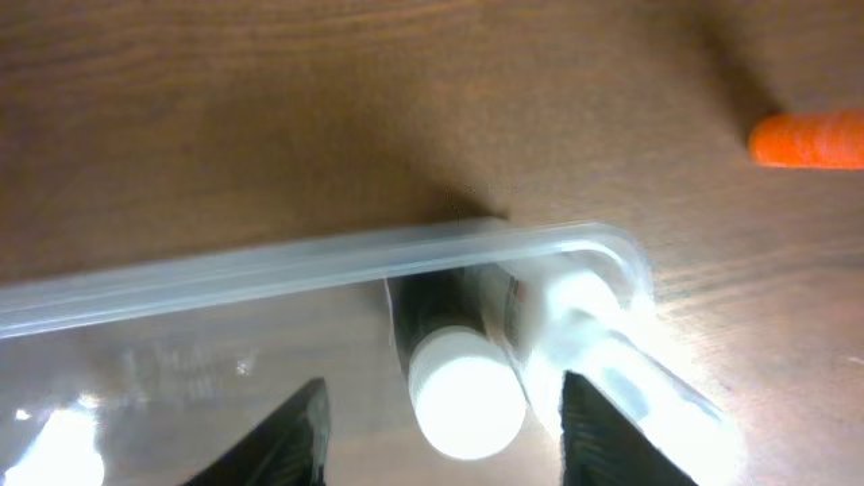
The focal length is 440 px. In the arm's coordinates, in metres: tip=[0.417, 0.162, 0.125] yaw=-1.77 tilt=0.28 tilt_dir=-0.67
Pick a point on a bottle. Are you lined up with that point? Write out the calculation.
Bottle: at (463, 384)
Spot straight below the gripper: (413, 344)
Gap right in the image: about 0.013 m
Gap up in the image: about -0.008 m
Image right, in the arm's axes = (cos(yaw), sin(yaw)) = (cos(-1.77), sin(-1.77)) = (-0.198, -0.980)
Image up, in the arm's axes = (-sin(yaw), cos(yaw)) = (0.980, -0.198)
Move = gap right * image right + gap up * image up = 0.013 * (-0.198, -0.980) + (-0.008) * (0.980, -0.198) = (-0.010, -0.011) m
Target = tip + move = (0.417, 0.162) + (-0.010, -0.011) = (0.407, 0.151) m
Distance to move = sqrt((-0.010)^2 + (-0.011)^2) = 0.015 m
Lined up (within 0.02 m)? 0.015 < 0.02, so yes
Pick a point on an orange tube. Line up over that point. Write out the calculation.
Orange tube: at (797, 141)
Spot straight below the gripper: (413, 344)
Gap right in the image: about 0.195 m
Gap up in the image: about 0.064 m
Image right, in the arm's axes = (cos(yaw), sin(yaw)) = (cos(-1.77), sin(-1.77)) = (-0.198, -0.980)
Image up, in the arm's axes = (-sin(yaw), cos(yaw)) = (0.980, -0.198)
Move = gap right * image right + gap up * image up = 0.195 * (-0.198, -0.980) + 0.064 * (0.980, -0.198) = (0.024, -0.204) m
Target = tip + move = (0.417, 0.162) + (0.024, -0.204) = (0.441, -0.042) m
Distance to move = sqrt(0.024^2 + (-0.204)^2) = 0.205 m
Lined up before the move (within 0.02 m)? 0.205 >= 0.02, so no
